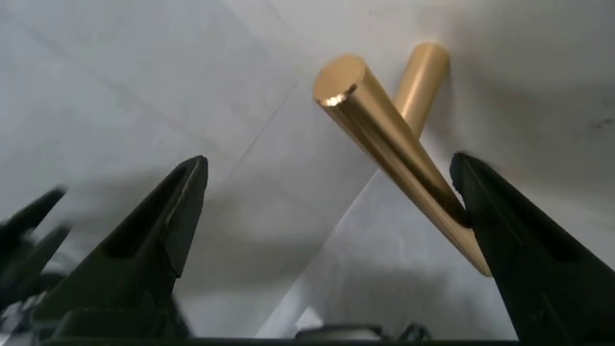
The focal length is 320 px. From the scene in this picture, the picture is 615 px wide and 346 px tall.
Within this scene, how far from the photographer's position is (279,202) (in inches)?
28.18

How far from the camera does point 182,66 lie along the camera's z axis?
474mm

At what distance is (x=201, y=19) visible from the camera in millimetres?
454

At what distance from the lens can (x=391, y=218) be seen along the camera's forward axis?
2.716ft

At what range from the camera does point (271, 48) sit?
523mm

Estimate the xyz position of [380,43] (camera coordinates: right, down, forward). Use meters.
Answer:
(0.075, -0.127, 0.315)

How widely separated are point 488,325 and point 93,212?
744 millimetres

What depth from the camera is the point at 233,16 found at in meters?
0.472

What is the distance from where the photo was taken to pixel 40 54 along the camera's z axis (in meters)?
0.394

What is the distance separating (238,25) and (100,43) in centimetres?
18.9

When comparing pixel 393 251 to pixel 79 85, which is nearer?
pixel 79 85

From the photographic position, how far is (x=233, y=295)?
80.7 cm

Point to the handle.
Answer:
[384,139]

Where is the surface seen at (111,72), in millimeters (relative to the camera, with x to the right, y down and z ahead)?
(-268, -136, 437)

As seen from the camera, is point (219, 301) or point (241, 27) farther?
point (219, 301)

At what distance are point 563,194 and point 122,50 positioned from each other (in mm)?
585

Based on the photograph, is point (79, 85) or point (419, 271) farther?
point (419, 271)

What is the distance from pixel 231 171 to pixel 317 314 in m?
0.472
